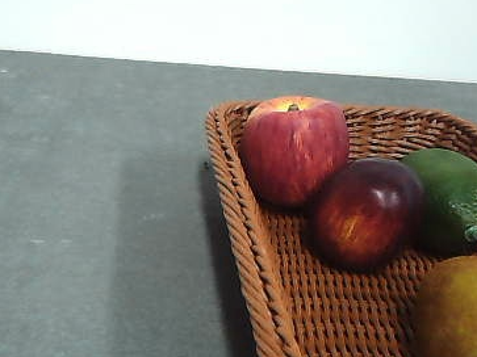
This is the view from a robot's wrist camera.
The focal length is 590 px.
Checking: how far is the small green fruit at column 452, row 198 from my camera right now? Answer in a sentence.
It's about 0.343 m away.

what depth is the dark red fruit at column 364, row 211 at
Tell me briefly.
Around 0.321 m.

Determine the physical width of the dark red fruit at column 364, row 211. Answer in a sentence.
It measures about 0.068 m.

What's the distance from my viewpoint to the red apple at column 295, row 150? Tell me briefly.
Roughly 0.365 m.

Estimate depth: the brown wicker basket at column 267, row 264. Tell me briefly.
About 0.255 m.

